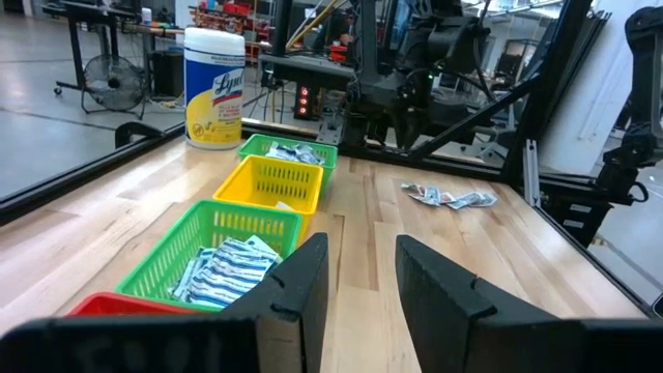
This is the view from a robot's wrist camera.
With the spot at pixel (370, 194) as zero, what's the depth of the spot at pixel (615, 231)? In millimeters, please.
approximately 1588 mm

the spot at pixel (8, 237) or the spot at pixel (63, 198) nearer to camera
the spot at pixel (8, 237)

How far from the camera would you say the spot at pixel (467, 261) is? In millimeters, please.
approximately 460 mm

What is the true 3D distance from the spot at pixel (370, 194) to the spot at pixel (63, 198)? In millimeters, please.
approximately 444 mm

Say whether the spot at pixel (283, 181) sits closer to the lens than the spot at pixel (28, 282) does.
no

